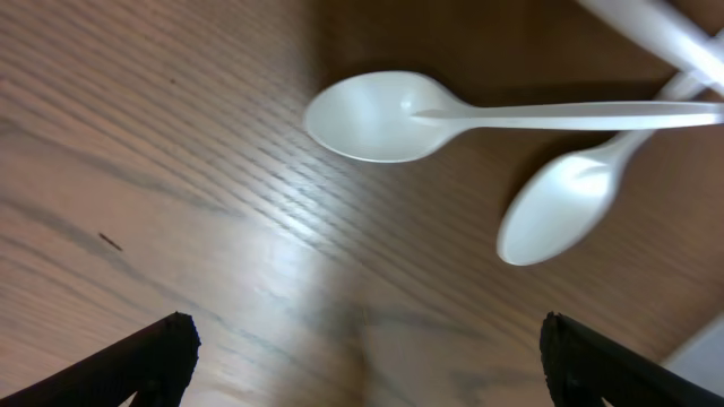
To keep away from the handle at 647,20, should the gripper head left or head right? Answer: Left.
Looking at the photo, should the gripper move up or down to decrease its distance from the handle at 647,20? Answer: Up.
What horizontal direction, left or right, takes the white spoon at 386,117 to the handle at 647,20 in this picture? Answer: Right.
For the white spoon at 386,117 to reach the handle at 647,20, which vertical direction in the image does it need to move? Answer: Up.
